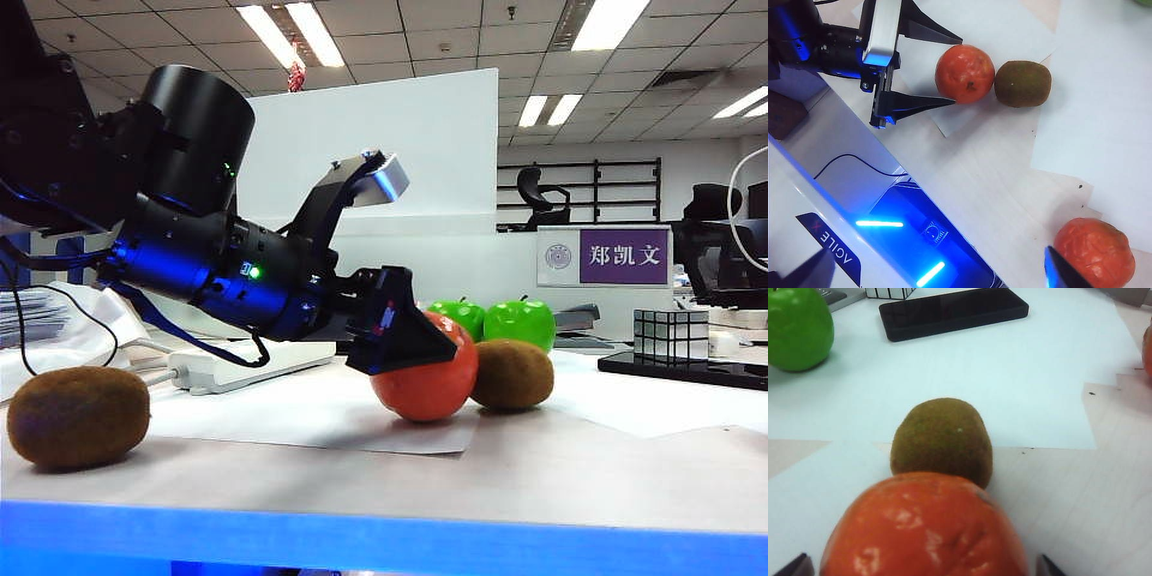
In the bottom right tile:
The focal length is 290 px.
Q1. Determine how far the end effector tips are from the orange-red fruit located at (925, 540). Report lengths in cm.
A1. About 1.7 centimeters.

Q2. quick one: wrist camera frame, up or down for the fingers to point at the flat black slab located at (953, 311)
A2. Up, in its own frame.

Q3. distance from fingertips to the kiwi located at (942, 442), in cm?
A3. That's about 6.4 centimeters.

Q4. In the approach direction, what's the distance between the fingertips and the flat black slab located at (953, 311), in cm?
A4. Around 30.7 centimeters forward.

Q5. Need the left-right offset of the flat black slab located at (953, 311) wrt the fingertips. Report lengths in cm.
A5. It comes to 1.0 centimeters right.

